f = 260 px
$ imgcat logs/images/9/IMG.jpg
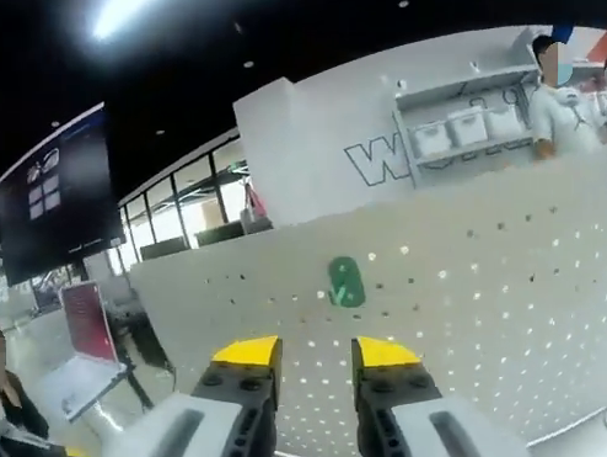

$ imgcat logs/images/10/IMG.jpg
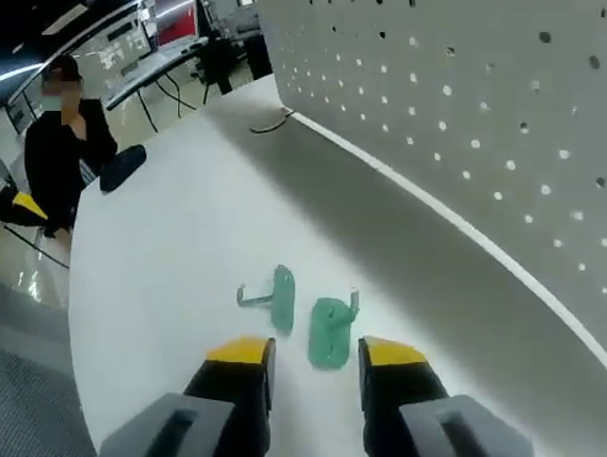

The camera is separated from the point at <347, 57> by 171mm.
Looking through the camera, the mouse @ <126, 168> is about 333mm away.
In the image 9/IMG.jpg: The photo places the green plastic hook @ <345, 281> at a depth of 209mm.
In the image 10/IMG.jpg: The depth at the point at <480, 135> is 119mm.
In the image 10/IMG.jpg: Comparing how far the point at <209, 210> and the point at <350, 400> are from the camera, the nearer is the point at <350, 400>.
